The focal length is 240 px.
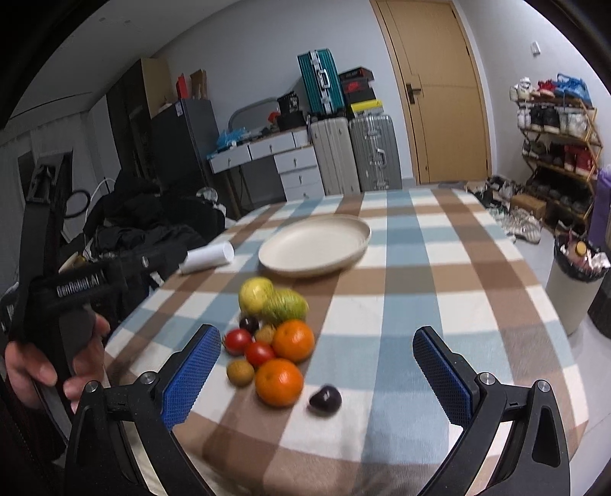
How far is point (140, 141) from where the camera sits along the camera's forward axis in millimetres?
2009

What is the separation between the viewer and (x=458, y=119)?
2044mm

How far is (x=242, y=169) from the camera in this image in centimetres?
258.7

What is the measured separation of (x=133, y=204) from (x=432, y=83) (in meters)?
3.042

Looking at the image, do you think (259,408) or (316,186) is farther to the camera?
(316,186)

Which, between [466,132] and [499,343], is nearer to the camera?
[499,343]

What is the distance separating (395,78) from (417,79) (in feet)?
0.926

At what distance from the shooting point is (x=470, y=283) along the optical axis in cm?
26.5

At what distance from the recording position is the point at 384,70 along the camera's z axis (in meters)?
1.887

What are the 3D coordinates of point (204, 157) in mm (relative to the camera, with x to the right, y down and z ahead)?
(-1189, -1126, 2100)

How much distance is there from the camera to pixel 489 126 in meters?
1.951

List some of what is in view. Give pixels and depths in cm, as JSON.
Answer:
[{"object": "plate", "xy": [359, 229], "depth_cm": 44.1}, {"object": "fruits", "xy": [278, 337], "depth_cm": 22.5}]

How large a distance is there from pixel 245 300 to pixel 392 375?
191 millimetres

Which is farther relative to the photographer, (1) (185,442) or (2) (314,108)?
(2) (314,108)

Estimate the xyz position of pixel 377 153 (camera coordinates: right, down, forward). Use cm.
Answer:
(55.6, -99.2, 190.1)

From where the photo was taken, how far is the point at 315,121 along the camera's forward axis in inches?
72.89

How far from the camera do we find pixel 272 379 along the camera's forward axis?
7.05 inches

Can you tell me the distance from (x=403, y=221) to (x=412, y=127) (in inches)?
99.28
